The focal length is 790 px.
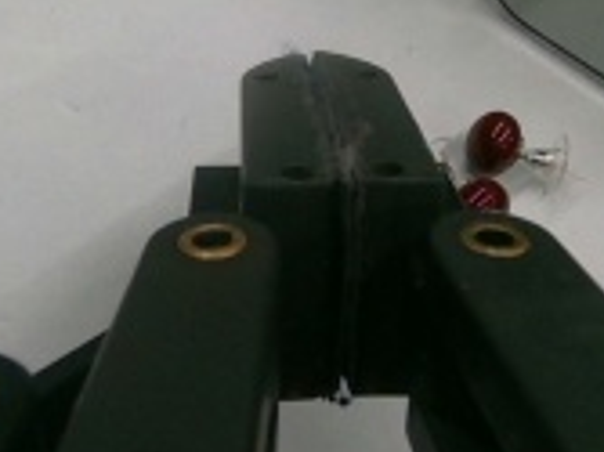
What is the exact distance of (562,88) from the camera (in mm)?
154

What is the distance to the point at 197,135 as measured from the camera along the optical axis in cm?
13.6

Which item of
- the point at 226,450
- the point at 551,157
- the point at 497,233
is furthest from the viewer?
the point at 551,157

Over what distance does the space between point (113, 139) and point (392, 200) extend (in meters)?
0.067

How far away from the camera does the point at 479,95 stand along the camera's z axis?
0.492 feet

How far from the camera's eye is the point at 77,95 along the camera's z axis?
136mm

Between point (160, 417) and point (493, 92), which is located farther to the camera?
point (493, 92)

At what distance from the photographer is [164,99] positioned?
139 mm

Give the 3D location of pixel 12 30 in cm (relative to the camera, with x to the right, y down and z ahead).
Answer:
(-5.4, -3.6, 14.2)

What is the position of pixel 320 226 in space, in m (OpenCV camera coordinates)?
(0.002, 0.000, 0.081)

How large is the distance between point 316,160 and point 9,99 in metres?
0.074

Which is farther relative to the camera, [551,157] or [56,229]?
[551,157]

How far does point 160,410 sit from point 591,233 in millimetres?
101

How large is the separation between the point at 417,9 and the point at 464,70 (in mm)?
18

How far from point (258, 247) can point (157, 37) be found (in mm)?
85

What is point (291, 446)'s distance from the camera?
11.1cm

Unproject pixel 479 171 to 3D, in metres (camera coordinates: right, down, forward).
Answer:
(0.031, -0.010, 0.139)

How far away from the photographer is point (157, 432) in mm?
53

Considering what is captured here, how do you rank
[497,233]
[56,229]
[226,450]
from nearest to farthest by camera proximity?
[226,450] < [497,233] < [56,229]

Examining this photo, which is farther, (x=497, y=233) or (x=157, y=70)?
(x=157, y=70)

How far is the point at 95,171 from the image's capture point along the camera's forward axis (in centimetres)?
12.9

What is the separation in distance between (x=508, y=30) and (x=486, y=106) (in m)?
0.022

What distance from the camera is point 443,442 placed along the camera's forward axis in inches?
3.06
